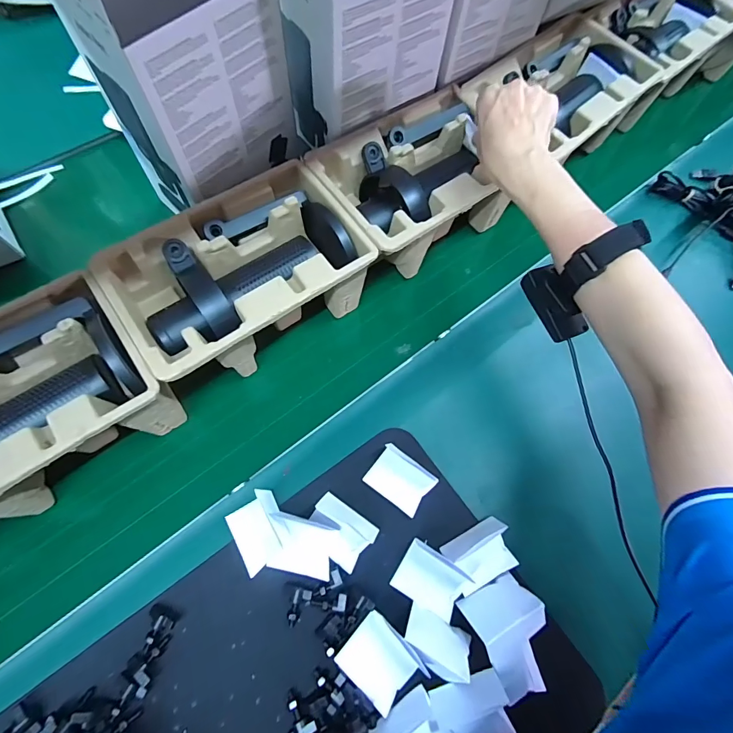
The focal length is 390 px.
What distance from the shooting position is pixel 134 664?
320 millimetres

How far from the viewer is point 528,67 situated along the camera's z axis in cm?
48.3

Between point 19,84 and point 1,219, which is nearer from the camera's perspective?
point 1,219

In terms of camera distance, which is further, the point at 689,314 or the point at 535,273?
the point at 535,273

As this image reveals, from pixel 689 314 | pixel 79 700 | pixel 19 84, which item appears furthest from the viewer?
pixel 19 84

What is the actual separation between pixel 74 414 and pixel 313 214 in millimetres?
278

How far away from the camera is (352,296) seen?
1.435 feet

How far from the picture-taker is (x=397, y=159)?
42.4 centimetres

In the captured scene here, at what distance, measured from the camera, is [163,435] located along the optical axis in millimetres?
404

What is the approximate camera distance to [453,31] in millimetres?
415

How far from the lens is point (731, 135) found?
23.61 inches

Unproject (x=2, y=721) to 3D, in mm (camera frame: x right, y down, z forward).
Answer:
(-279, 272, 301)

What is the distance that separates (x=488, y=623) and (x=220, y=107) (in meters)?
0.512

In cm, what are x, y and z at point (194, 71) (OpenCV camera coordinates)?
(-14.2, -24.4, 32.5)

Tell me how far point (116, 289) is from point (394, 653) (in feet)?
1.291

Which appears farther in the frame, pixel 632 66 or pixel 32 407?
pixel 632 66

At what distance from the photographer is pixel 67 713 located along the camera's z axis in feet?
1.006

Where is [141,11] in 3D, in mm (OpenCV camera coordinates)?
(-198, -311, 345)

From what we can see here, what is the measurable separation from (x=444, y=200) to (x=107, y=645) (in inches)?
19.75

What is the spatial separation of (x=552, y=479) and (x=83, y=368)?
474mm

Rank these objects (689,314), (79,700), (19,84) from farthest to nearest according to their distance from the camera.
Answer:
(19,84) → (79,700) → (689,314)

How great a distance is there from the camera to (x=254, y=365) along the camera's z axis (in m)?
0.423

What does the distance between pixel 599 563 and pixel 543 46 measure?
603 mm
